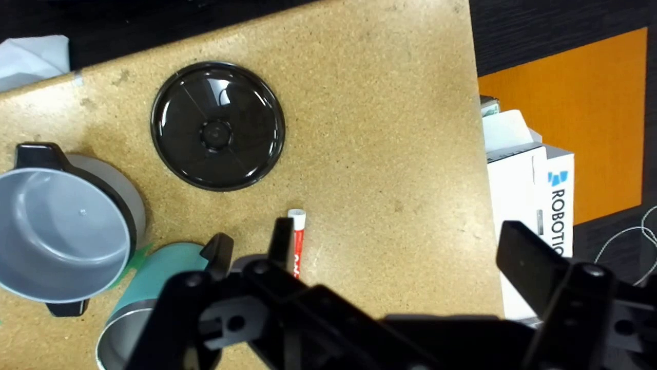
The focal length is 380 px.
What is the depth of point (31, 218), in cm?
35.8
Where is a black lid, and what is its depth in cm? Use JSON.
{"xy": [217, 126], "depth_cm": 34.0}
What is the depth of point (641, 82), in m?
1.21
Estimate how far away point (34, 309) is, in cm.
39.8
